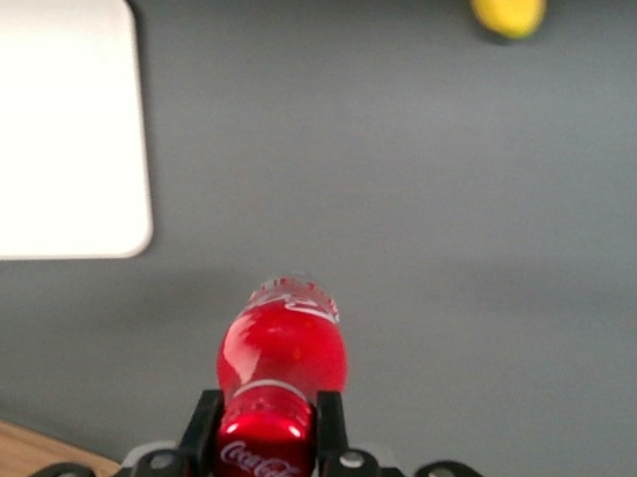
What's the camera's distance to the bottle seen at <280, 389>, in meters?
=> ~0.137m.
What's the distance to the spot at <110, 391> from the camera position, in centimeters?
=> ~56.5cm.
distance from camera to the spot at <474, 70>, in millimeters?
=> ~512mm.
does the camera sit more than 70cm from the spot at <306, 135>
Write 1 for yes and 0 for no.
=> 0
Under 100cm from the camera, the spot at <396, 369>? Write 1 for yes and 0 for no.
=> 1
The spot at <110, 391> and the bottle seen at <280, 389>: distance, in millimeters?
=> ~499mm.
